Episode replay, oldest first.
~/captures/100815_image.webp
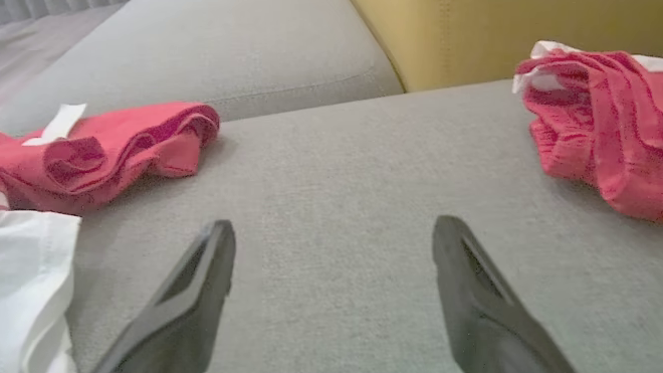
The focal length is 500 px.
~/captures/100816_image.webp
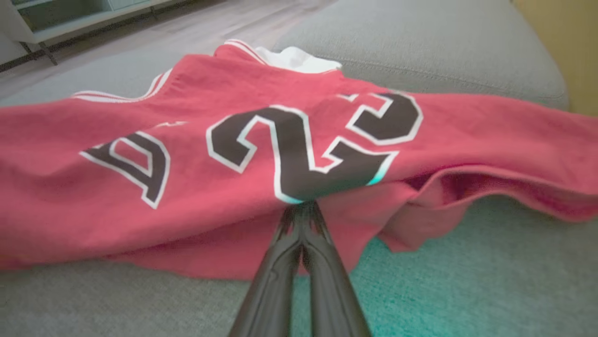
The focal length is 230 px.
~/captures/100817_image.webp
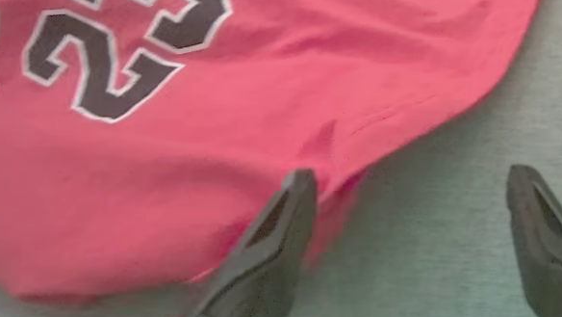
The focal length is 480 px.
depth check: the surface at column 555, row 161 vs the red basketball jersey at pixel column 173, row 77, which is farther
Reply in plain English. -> the red basketball jersey at pixel column 173, row 77
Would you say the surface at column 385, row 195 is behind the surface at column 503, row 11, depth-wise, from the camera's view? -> no
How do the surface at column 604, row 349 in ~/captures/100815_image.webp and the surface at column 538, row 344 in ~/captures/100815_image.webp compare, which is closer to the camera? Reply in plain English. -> It's the surface at column 538, row 344 in ~/captures/100815_image.webp.
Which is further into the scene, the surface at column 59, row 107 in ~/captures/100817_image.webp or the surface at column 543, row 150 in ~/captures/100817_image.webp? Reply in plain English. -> I think the surface at column 59, row 107 in ~/captures/100817_image.webp.
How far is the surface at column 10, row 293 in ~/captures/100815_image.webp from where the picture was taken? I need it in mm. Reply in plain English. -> It's roughly 220 millimetres from the lens.
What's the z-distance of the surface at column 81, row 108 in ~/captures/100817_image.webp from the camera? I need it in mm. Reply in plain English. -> About 235 millimetres.
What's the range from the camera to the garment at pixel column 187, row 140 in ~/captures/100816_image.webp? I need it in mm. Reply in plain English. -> Close to 106 millimetres.
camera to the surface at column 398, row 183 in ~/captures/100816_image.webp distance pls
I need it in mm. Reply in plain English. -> Close to 92 millimetres.
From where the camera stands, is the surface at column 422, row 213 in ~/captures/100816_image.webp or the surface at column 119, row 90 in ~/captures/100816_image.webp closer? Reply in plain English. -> The surface at column 422, row 213 in ~/captures/100816_image.webp.
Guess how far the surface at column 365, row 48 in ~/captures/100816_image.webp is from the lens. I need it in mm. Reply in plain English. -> Maybe 411 millimetres.
